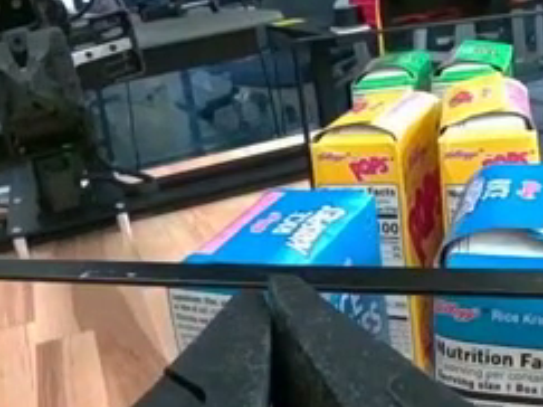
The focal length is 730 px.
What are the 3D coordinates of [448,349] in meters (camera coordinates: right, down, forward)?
(0.046, 0.038, 0.198)

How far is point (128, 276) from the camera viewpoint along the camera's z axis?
19.0 cm

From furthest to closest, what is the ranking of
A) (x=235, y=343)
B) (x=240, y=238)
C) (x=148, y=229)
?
(x=148, y=229) → (x=240, y=238) → (x=235, y=343)

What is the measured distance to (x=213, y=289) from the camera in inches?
7.36

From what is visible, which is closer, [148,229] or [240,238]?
[240,238]

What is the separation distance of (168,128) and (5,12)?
10.980ft

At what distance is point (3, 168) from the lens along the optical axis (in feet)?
3.587

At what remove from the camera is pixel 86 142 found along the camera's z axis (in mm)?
739

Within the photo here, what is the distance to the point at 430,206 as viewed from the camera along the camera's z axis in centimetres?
34.9

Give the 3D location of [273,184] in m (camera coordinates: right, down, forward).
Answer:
(0.000, -0.022, 0.815)

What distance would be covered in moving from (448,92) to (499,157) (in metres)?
0.062

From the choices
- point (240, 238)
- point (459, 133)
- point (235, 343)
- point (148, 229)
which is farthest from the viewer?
point (148, 229)

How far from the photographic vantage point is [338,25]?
8.900 ft

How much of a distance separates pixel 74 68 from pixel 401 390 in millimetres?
560

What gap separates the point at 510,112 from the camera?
309mm

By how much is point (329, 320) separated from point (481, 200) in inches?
5.51

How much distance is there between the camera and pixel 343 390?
0.071 m

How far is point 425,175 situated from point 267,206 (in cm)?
12.0

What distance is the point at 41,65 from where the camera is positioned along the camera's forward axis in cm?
52.7

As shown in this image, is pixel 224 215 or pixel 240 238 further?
pixel 224 215

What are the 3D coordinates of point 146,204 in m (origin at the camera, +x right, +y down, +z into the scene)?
(-0.136, 0.001, 0.776)

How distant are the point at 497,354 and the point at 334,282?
4.6 cm

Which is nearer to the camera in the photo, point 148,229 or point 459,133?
point 459,133
